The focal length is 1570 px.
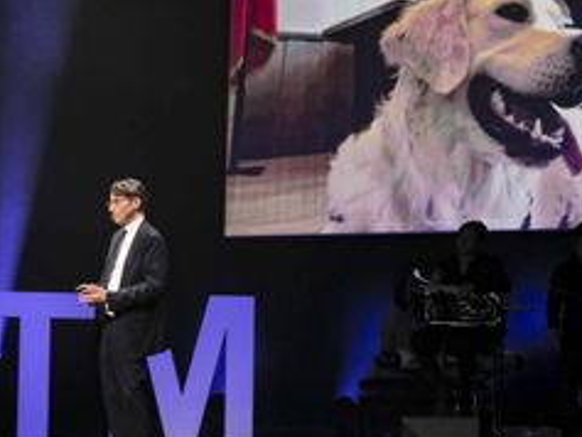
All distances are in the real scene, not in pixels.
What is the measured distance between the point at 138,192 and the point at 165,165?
4208 mm

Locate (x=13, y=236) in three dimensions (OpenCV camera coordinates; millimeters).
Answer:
(-2204, 146, 12440)

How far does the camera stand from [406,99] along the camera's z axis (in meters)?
11.4

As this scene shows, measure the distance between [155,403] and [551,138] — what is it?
3.55m

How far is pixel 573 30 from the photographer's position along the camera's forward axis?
35.6ft

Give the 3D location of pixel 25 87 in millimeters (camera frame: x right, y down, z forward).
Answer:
(-2124, -1052, 12509)

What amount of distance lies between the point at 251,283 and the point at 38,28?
8.78 ft

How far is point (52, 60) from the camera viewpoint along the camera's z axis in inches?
494

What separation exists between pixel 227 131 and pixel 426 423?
135 inches

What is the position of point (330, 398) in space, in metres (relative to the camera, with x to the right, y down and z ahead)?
(0.30, 1.39, 12.15)

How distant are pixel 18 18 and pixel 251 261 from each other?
8.88 feet

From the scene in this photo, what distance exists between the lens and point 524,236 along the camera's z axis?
38.3ft

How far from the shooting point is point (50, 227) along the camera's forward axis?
12459mm

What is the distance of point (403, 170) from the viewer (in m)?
11.3

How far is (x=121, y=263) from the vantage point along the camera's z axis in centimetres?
800

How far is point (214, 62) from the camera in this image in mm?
12329

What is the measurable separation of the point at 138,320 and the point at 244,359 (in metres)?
3.63

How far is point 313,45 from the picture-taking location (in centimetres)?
1167
